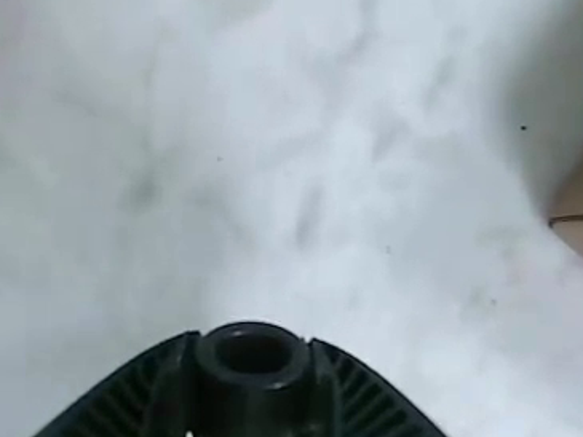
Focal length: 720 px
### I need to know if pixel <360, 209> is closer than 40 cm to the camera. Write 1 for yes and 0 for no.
1

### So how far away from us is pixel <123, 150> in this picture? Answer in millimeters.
151 mm.

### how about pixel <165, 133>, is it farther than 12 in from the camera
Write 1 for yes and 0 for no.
0

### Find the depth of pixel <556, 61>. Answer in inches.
6.7 in.

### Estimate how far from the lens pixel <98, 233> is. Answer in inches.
5.9 in.

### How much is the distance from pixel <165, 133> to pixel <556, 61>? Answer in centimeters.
9.1 cm.

